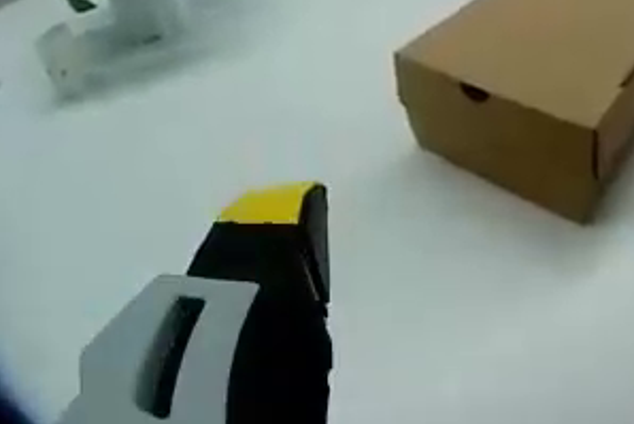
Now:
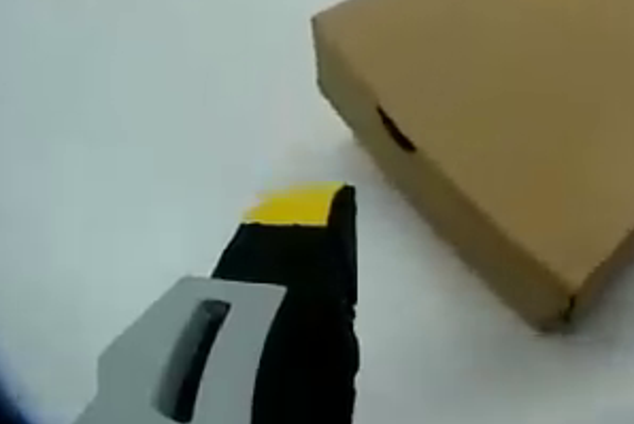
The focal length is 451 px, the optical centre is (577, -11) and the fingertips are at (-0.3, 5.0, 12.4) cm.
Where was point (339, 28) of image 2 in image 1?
[419, 53]
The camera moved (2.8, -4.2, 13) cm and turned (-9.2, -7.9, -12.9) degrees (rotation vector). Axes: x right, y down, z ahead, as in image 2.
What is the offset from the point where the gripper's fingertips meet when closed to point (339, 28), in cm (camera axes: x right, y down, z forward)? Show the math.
Match in image 1: (419, 53)
Lens distortion: too large to triangulate
Depth by eye ≈ 16.9 cm
Right of the camera ≈ -9.9 cm
Down from the camera ≈ 1.6 cm
From the fingertips = (right, down, depth) − fingertips = (-9.9, 1.6, 16.9) − (-0.3, 5.0, 12.4) = (-9.6, -3.4, 4.5) cm
Between the fingers? no
